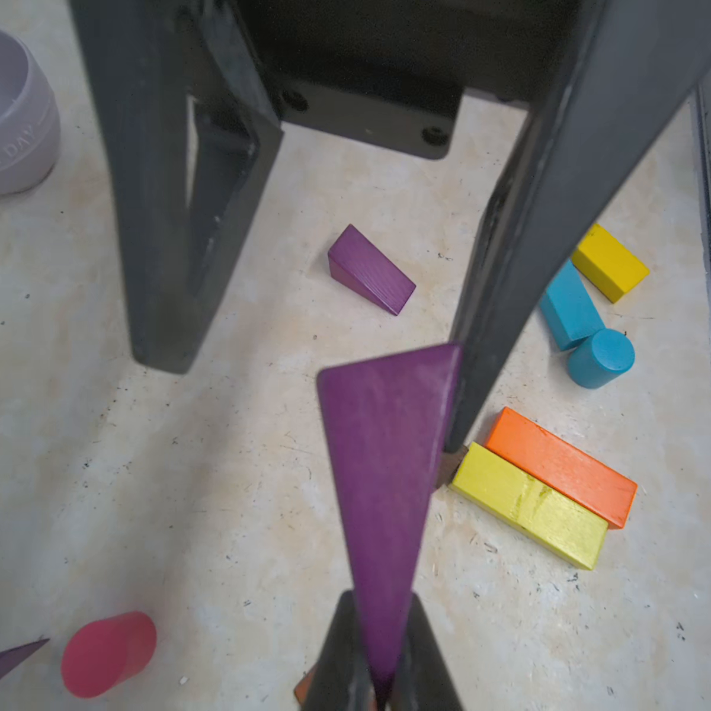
Q: Does the yellow bar at (502, 487) have a width larger than 0.04 m?
a. No
b. Yes
A: a
Q: Checking: how far is the yellow bar at (502, 487) from my camera right now?
a. 0.106 m
b. 0.501 m
c. 0.231 m
d. 1.089 m
A: c
Q: Depth of the pink cylinder from the viewer?
a. 0.185 m
b. 0.882 m
c. 1.925 m
d. 0.404 m
A: a
